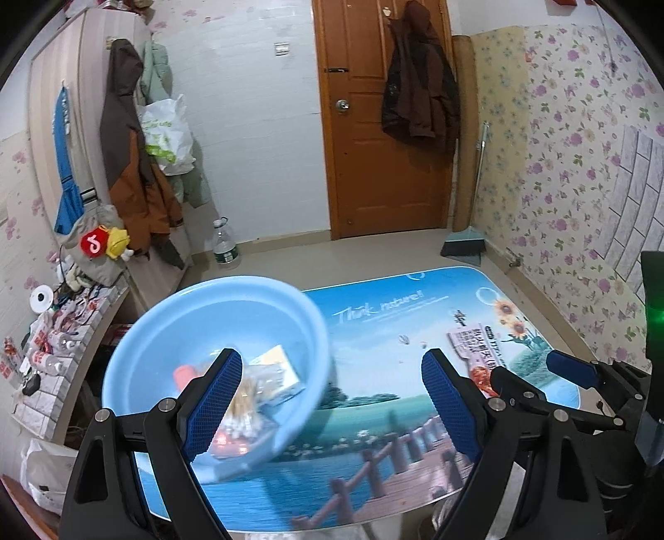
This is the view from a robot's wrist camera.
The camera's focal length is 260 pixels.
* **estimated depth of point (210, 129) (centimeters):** 117.9
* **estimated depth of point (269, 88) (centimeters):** 111.0
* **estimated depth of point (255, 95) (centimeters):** 111.7
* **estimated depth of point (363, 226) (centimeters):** 173.0
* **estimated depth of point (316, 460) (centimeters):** 21.0
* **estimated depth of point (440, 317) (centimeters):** 36.3
